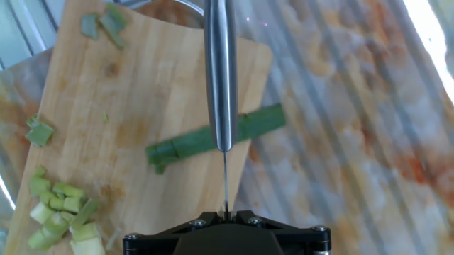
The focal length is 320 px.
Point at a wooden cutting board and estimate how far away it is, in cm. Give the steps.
Position in the image: (139, 83)
Endpoints: (111, 233), (163, 22)
Span in pixels = √((163 - 111)² + (233 - 22)²) = 217 px
Actual span ≈ 24.0 cm
Depth = focal length · actual span / span in pixels = 320 · 24.0 / 217 = 35.4 cm
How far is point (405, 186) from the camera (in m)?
0.36
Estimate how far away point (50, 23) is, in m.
0.37
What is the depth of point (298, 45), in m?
0.36
